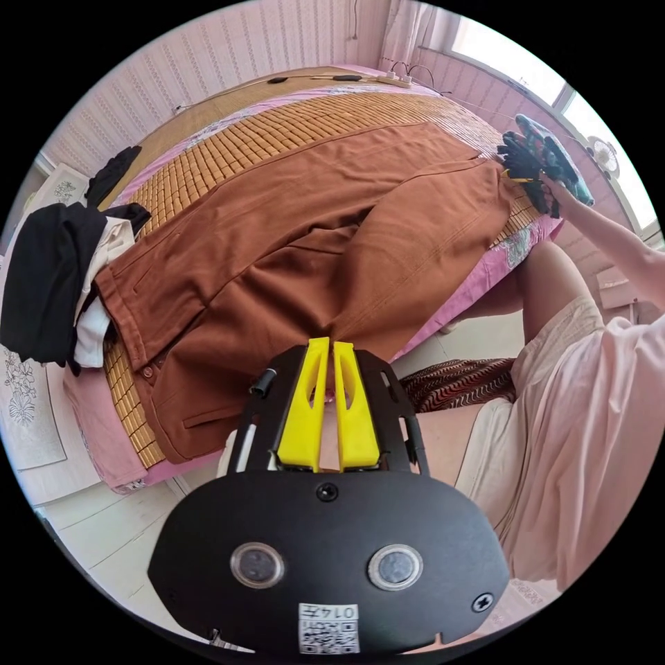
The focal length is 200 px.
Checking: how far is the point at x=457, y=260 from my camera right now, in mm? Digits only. 230
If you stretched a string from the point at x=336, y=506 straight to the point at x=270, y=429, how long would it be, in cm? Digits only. 3.7
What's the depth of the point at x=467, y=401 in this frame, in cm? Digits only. 32.5
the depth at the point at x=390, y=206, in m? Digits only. 0.249
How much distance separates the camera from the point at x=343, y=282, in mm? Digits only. 217
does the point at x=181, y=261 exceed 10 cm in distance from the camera yes
